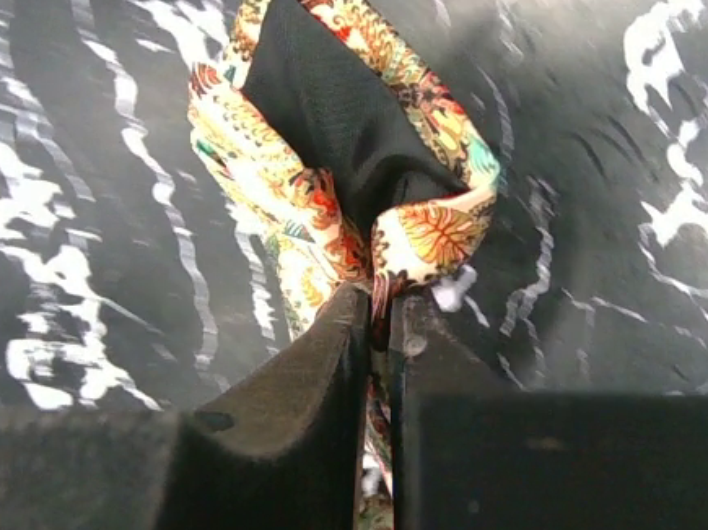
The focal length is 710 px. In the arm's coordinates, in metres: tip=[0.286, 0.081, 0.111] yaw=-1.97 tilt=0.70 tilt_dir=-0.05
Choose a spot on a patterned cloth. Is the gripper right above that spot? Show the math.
Patterned cloth: at (420, 241)
Where the gripper would land: (473, 197)
Offset right in the image ≈ 0.013 m (measured parallel to the ground, though from here the point appears left of the landing spot)
Offset up in the image ≈ 0.016 m (measured parallel to the ground, though from here the point appears below the landing spot)
Image right, in the arm's axes = (cos(yaw), sin(yaw)) = (cos(-1.97), sin(-1.97)) = (-0.389, -0.921)
Image up, in the arm's axes = (-sin(yaw), cos(yaw)) = (0.921, -0.389)
Move = offset right × image right + offset up × image up = 0.013 × (-0.389, -0.921) + 0.016 × (0.921, -0.389) = (0.010, -0.018) m
Goal = tip + move = (0.286, 0.081) + (0.010, -0.018) = (0.296, 0.063) m
Distance to move = √(0.010² + (-0.018)²) = 0.021 m
Lined up (within 0.02 m)? 0.021 ≥ 0.02, so no
